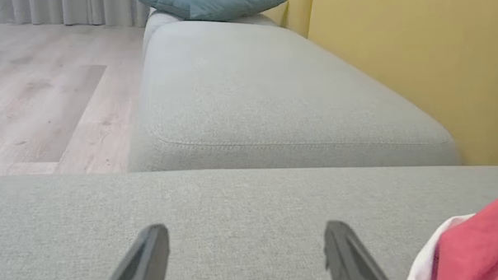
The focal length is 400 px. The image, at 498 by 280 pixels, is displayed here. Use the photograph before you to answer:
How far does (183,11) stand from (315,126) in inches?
44.83

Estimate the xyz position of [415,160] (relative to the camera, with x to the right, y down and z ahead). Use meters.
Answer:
(0.278, 0.034, 0.674)

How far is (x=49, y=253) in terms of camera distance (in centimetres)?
29.1

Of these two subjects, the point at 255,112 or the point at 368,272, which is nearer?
the point at 368,272

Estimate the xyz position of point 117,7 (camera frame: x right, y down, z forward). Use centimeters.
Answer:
(-110.1, -109.8, 353.9)

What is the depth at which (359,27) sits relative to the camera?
1.21m

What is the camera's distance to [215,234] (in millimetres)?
319

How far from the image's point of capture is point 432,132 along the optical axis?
713 mm

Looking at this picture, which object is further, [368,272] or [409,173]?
[409,173]

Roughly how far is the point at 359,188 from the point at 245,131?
0.840 feet

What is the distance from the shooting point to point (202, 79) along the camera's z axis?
0.81 meters

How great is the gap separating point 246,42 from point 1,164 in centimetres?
80.8

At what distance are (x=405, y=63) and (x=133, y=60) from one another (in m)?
1.86

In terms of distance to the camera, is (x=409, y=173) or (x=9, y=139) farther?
(x=9, y=139)

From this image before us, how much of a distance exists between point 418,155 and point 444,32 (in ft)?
1.02

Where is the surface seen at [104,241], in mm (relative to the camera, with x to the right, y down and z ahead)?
(-113, 80, 306)

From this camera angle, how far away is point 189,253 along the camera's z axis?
0.29 metres

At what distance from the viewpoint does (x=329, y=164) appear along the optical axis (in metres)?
0.64

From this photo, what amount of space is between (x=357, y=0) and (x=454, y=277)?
113.5 cm

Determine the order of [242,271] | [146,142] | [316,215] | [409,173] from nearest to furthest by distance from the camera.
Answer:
[242,271] → [316,215] → [409,173] → [146,142]

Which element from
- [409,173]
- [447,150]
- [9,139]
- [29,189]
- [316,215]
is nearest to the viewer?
[316,215]

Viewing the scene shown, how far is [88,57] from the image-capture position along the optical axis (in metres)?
2.46

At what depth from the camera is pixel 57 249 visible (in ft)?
0.97
